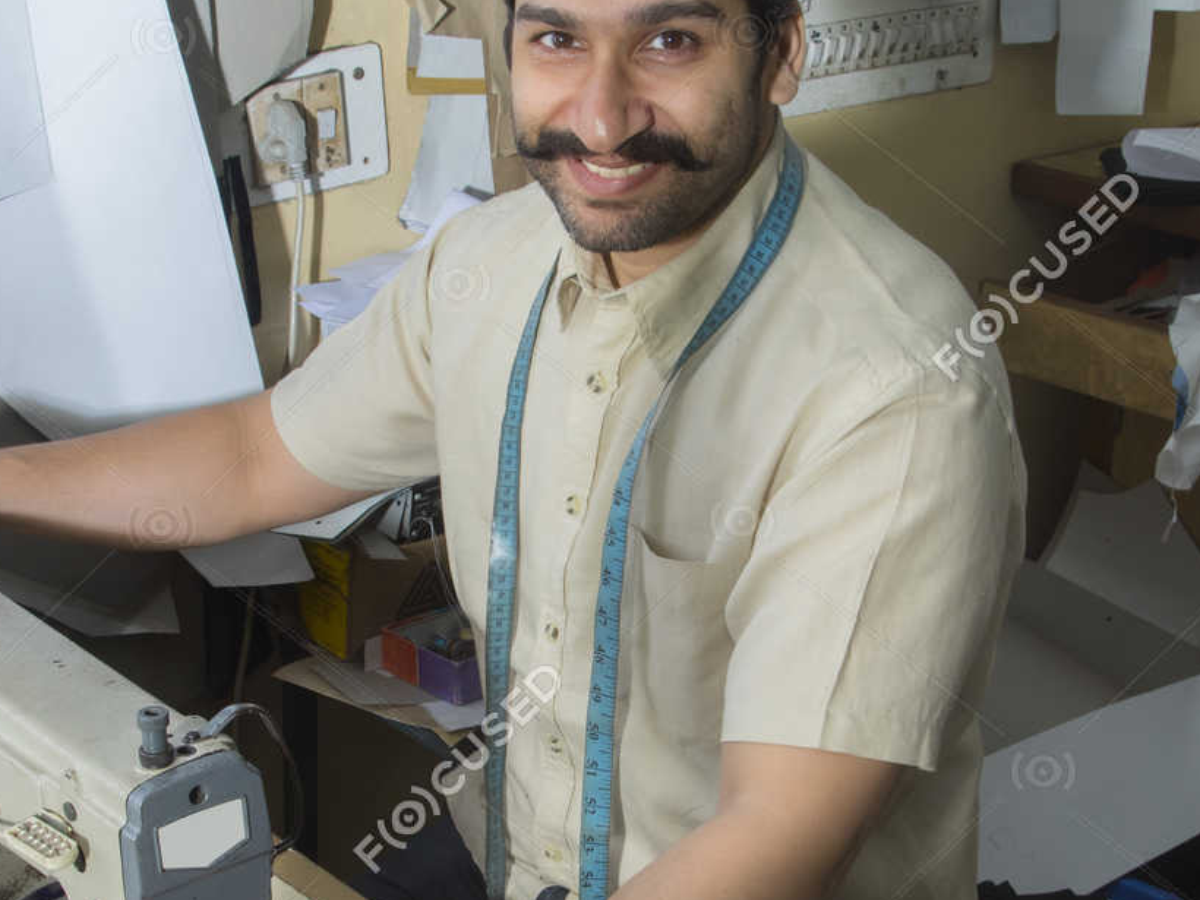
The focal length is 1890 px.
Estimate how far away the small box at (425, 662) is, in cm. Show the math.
Edges: (367, 661), (477, 662)
Physical size ≈ 11.9 cm
Size in pixels = √((477 − 367)² + (662 − 661)²) = 110 px
Distance = focal length × physical size / size in pixels = 1890 × 11.9 / 110 = 204.5 cm
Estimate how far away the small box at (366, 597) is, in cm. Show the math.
Edges: (298, 599), (452, 599)
Physical size ≈ 17.5 cm
Size in pixels = 452 − 298 = 154 px
Distance = focal length × physical size / size in pixels = 1890 × 17.5 / 154 = 214.8 cm
